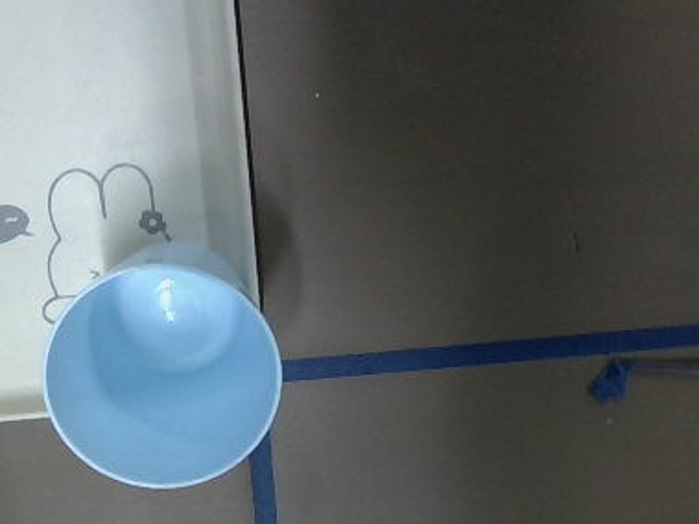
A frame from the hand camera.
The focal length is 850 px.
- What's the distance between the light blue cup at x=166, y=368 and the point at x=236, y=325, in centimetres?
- 3.7 centimetres.
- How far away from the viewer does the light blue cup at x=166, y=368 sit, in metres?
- 0.330 metres.
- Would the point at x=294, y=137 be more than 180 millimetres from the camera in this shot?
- Yes.
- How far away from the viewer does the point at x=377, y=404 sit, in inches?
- 14.3 inches.
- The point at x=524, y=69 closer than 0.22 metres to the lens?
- No.
